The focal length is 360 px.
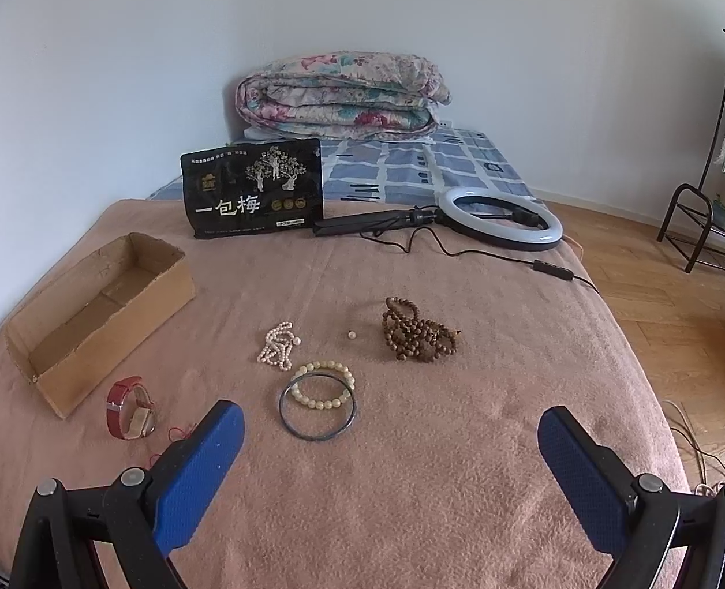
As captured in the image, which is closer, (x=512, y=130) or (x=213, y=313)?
(x=213, y=313)

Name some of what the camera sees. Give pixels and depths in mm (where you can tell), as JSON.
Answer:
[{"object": "red-strapped watch", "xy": [129, 410]}, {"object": "loose bead", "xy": [352, 336], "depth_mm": 389}, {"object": "pearl strand", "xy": [279, 344]}, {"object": "empty cardboard box", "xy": [97, 315], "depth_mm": 395}, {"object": "ring light", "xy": [501, 220]}, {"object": "black snack bag", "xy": [253, 191], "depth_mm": 548}]

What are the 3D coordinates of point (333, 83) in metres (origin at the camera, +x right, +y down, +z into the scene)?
(-0.110, -0.715, 1.050)

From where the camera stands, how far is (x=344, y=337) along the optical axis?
0.390 metres

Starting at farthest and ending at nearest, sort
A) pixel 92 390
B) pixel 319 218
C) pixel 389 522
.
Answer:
pixel 319 218 > pixel 92 390 > pixel 389 522

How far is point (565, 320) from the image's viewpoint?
1.368ft

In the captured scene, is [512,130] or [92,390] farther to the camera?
[512,130]

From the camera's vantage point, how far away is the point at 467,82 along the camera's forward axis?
1.379m

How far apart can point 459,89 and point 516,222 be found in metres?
1.107

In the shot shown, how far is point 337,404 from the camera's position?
316 millimetres

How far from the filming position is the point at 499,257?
54.0 centimetres

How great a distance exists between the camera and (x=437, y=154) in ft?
3.452

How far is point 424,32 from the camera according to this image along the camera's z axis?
4.126ft

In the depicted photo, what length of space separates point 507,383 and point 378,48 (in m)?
1.569

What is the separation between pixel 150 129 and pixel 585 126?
6.068 feet

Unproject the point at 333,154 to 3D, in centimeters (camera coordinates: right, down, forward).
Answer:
(-8.9, -41.3, 99.5)

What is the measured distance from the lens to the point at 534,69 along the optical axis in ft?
4.200

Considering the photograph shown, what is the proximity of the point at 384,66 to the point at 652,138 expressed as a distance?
1.538 meters
